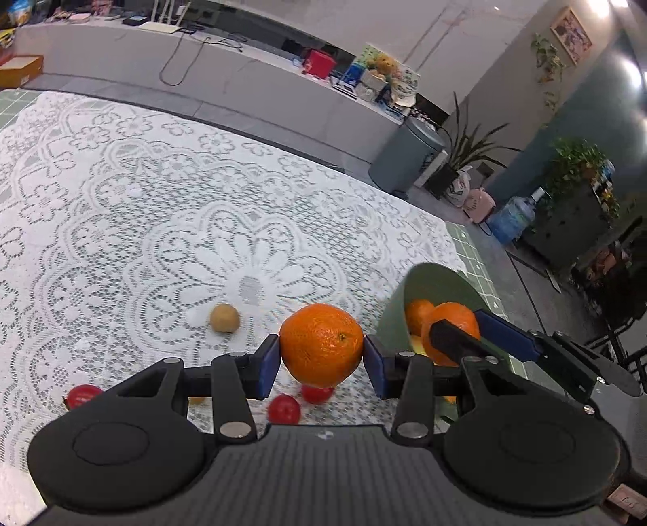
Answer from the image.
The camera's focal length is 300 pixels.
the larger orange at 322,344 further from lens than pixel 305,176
no
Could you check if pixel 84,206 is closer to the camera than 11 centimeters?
no
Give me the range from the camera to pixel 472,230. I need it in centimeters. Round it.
I'd say 196 centimeters.
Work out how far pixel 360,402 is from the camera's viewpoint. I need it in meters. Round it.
I'd estimate 0.29 meters.
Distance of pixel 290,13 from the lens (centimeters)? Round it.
Around 114 centimeters.
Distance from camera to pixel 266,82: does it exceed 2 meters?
no
